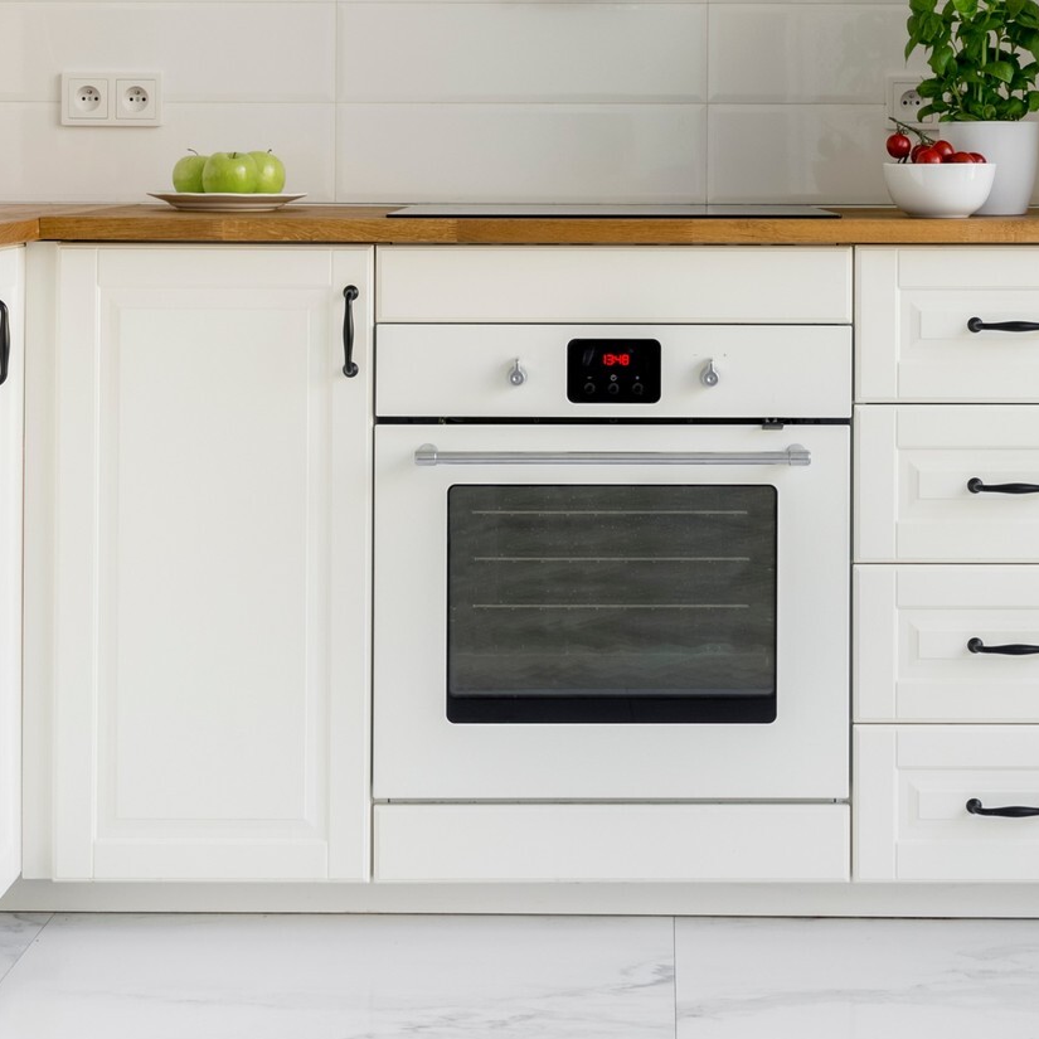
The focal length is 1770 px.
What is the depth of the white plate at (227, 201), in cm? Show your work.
Endpoints: (152, 197), (305, 197)
Actual span: about 20.6 cm
Span in the image = 305 - 152 = 153 px
Distance from the camera = focal length * actual span / span in the image = 1770 * 20.6 / 153 = 238.3 cm
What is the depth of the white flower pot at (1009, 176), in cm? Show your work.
Endpoints: (940, 135), (1038, 135)
Actual span: about 13.2 cm
Span in the image = 1038 - 940 = 98 px
Distance from the camera = focal length * actual span / span in the image = 1770 * 13.2 / 98 = 238.4 cm
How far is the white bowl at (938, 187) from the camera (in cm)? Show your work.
Endpoints: (885, 181), (993, 182)
Actual span: about 13.5 cm
Span in the image = sqrt((993 - 885)^2 + (182 - 181)^2) = 108 px
Distance from the camera = focal length * actual span / span in the image = 1770 * 13.5 / 108 = 221.2 cm
